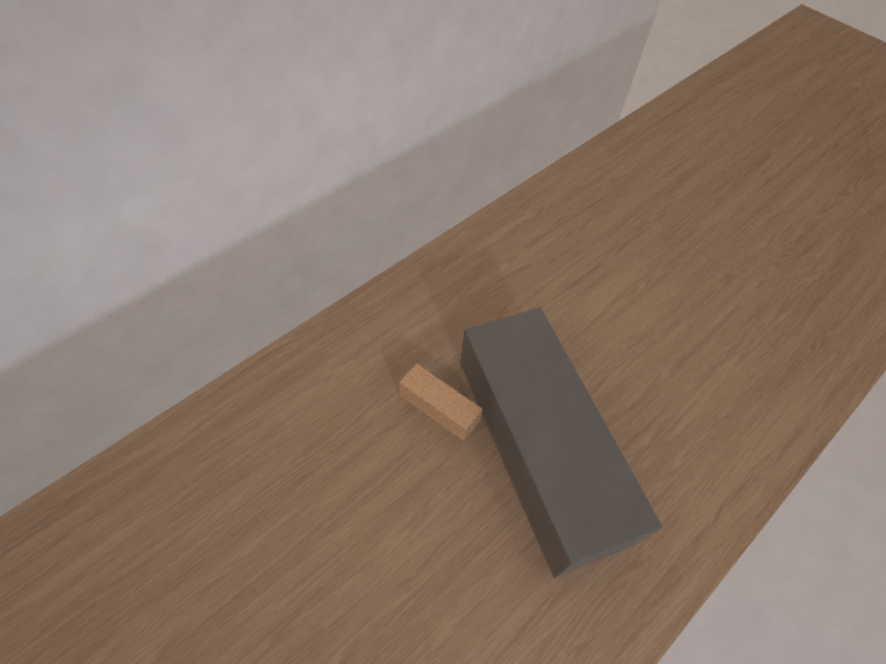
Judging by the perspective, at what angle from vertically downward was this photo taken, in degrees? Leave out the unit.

33

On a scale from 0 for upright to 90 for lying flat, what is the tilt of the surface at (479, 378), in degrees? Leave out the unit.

1

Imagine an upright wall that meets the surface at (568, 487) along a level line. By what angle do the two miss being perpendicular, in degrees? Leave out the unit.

0

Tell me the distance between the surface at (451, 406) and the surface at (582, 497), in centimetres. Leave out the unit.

16.4

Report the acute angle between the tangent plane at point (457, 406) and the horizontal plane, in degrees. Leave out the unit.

0

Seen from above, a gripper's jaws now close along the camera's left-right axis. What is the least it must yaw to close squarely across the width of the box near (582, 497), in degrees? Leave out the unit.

23

